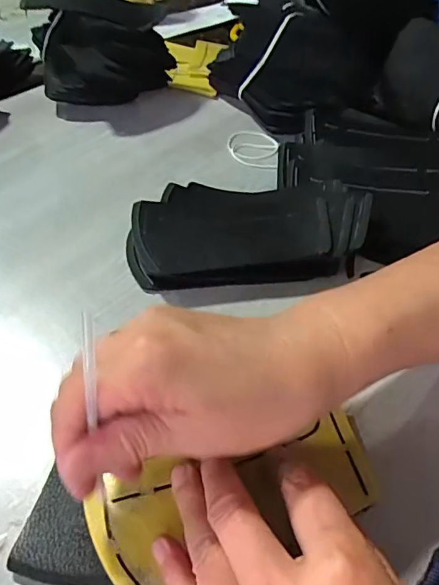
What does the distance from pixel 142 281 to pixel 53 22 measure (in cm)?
34.5

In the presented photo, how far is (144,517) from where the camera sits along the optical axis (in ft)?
0.770

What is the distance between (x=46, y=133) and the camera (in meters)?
0.491

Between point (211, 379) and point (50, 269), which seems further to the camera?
point (50, 269)

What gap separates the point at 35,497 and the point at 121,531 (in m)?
0.051

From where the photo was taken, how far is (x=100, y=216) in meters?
0.404

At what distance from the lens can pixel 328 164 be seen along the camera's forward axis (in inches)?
16.12

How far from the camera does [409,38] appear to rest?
1.600 feet

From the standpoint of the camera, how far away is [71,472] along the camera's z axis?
20.1 centimetres

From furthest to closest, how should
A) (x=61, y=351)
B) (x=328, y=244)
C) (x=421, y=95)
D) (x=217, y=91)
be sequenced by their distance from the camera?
(x=217, y=91), (x=421, y=95), (x=328, y=244), (x=61, y=351)

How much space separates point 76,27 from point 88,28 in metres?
0.019

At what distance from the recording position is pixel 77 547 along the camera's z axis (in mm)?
225

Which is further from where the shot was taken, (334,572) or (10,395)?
(10,395)

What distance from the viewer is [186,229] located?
355 millimetres

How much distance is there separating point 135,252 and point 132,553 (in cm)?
19.9

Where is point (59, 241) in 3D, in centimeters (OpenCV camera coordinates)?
(-12.8, -4.1, 38.3)

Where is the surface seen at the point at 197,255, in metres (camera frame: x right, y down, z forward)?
(-0.015, -0.026, 0.339)

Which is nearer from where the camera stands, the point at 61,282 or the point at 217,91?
the point at 61,282

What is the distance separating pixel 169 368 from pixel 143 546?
9.7 centimetres

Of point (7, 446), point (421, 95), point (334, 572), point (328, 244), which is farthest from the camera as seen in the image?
point (421, 95)

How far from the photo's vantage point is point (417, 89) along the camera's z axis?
0.485 meters

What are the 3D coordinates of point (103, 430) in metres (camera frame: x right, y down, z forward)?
(-0.049, 0.058, 0.203)

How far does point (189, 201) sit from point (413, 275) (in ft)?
0.619
